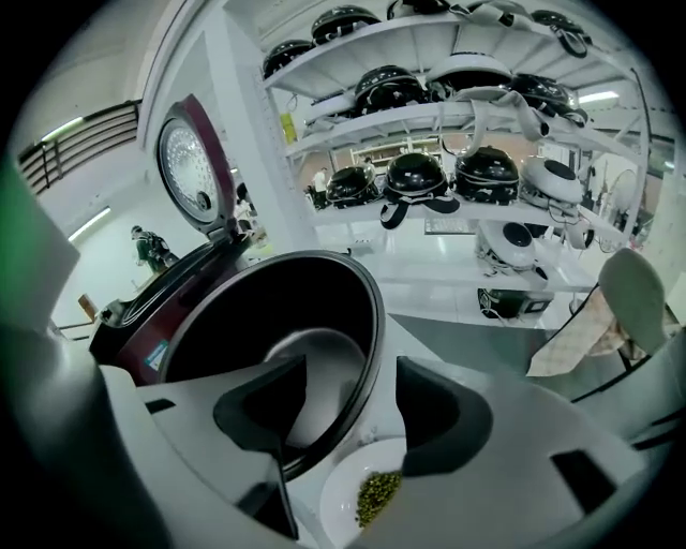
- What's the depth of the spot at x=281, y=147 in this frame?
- 0.70 m
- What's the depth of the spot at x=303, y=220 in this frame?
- 0.98 m
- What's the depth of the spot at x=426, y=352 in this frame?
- 0.22 m
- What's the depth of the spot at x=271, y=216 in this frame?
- 0.89 m
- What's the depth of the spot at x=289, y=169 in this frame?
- 0.78 m
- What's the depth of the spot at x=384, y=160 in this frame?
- 4.42 m
